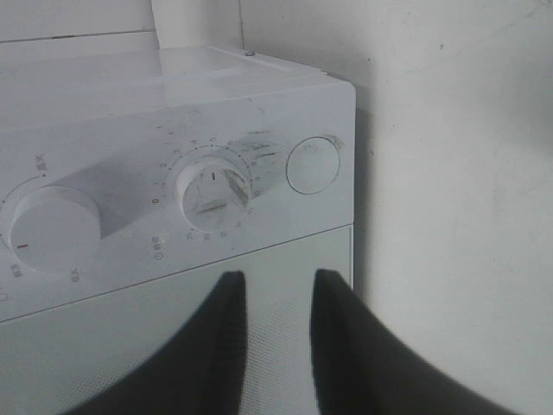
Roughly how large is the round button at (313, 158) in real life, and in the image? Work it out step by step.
True size ≈ 3.5 cm
Endpoints: (313, 137), (313, 194)
Size in the image = 194 − 137 = 57 px
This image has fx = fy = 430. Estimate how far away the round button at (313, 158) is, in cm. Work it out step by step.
Distance from the camera = focal length × true size ÷ size in the image = 430 × 3.5 ÷ 57 = 26.4 cm
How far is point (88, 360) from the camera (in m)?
0.241
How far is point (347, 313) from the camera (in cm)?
9.2
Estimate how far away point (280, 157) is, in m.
0.243
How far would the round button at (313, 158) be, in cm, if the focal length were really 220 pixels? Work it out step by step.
Distance from the camera = focal length × true size ÷ size in the image = 220 × 3.5 ÷ 57 = 13.5 cm
